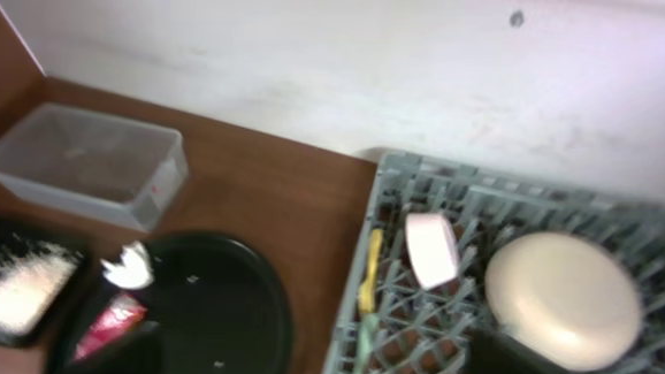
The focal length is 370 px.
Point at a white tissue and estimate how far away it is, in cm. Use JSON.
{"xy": [129, 275], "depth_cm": 59.7}
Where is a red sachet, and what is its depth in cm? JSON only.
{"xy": [124, 312], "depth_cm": 57.6}
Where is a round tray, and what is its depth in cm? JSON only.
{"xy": [214, 298], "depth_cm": 60.6}
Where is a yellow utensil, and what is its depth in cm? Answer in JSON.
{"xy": [367, 288], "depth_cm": 59.0}
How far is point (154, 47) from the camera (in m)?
0.770
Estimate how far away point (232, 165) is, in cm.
78.5
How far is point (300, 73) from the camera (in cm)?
68.5
